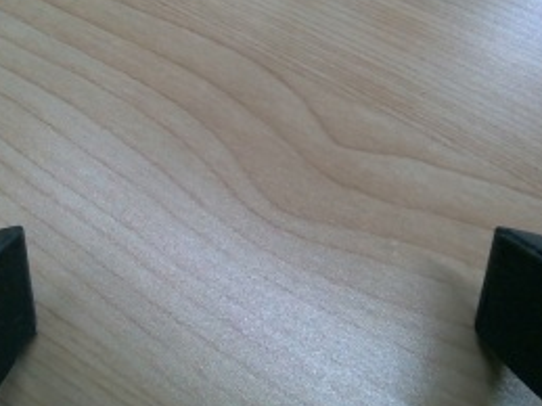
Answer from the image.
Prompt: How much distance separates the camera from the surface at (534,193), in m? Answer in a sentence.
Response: From the look of it, the surface at (534,193) is 0.125 m from the camera.

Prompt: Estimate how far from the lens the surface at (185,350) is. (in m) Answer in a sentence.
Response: The photo places the surface at (185,350) at a depth of 0.098 m.

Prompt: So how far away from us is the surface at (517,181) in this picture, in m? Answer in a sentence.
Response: Seen from the camera, the surface at (517,181) lies at a depth of 0.126 m.

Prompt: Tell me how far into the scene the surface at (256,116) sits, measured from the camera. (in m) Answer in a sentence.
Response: The distance between the lens and the surface at (256,116) is 0.126 m.

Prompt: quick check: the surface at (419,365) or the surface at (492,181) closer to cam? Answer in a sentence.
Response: Between the surface at (492,181) and the surface at (419,365), the nearer to the camera turns out to be the surface at (419,365).

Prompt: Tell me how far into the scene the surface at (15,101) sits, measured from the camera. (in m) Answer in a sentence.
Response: The surface at (15,101) appears at a camera distance of 0.119 m.

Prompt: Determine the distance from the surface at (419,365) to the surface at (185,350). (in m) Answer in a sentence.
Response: Between the surface at (419,365) and the surface at (185,350), the distance is 0.052 m.

